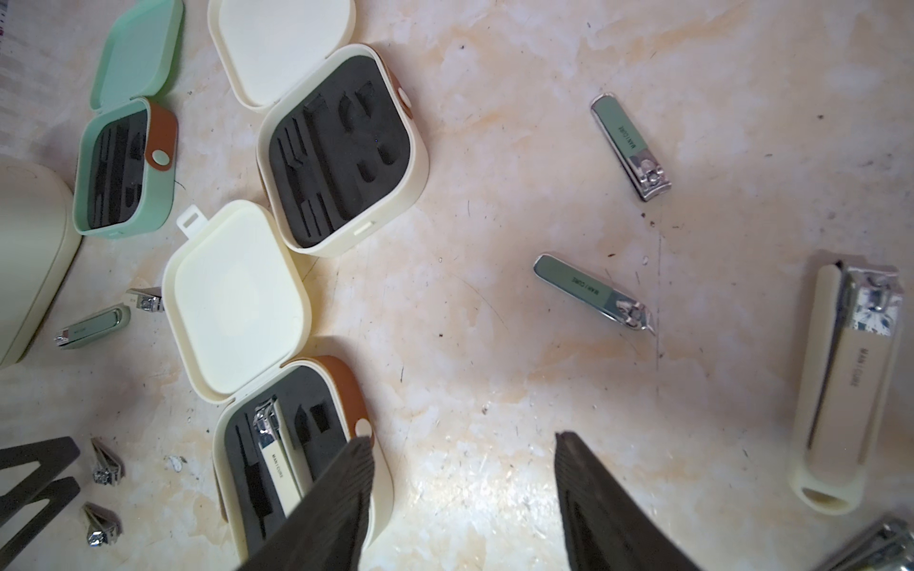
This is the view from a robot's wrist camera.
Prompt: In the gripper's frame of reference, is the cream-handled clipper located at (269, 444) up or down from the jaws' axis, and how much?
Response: down 8.4 centimetres

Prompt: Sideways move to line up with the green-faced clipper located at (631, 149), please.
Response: right 8.5 centimetres

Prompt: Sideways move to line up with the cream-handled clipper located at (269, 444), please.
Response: left 11.7 centimetres

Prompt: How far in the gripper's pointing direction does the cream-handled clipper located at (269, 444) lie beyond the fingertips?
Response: 7.1 centimetres

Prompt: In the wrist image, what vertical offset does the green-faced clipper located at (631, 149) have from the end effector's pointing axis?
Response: up 7.2 centimetres

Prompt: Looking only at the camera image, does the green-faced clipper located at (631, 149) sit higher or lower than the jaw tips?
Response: higher

